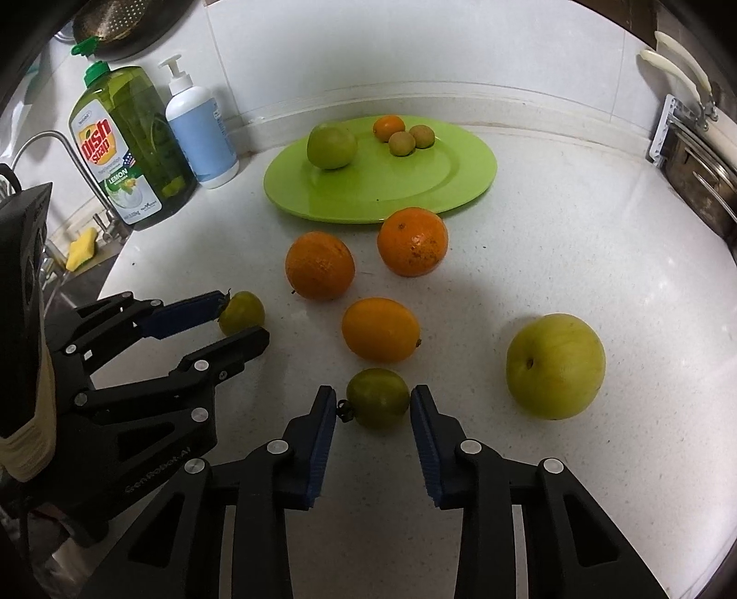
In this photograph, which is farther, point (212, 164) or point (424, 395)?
point (212, 164)

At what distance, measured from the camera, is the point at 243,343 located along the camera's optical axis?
13.8 centimetres

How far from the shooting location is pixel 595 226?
0.191m

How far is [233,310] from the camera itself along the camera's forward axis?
0.487 feet

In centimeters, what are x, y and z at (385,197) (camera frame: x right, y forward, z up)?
(1.1, 21.8, 9.7)

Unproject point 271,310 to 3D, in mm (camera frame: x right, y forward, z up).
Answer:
(-66, 177, 4)

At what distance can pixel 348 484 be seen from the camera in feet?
0.390

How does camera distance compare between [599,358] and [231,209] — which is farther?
[231,209]

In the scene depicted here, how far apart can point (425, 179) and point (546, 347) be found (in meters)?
0.187

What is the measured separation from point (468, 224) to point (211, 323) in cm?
20.2

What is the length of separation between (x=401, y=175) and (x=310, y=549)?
28.3 centimetres

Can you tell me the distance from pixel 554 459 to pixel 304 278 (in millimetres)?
143

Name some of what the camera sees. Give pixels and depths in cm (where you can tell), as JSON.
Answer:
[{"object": "green plate", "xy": [460, 174], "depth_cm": 21.7}, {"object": "sink tap", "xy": [78, 160]}, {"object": "yellow-green pear", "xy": [555, 366], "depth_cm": 9.6}, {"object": "green dish soap bottle", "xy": [127, 143]}]

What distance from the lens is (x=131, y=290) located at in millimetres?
214

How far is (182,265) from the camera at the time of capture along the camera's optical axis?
0.712 ft

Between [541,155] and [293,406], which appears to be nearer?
[293,406]

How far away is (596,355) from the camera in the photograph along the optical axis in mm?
93

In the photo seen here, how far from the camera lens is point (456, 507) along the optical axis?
6.5 cm
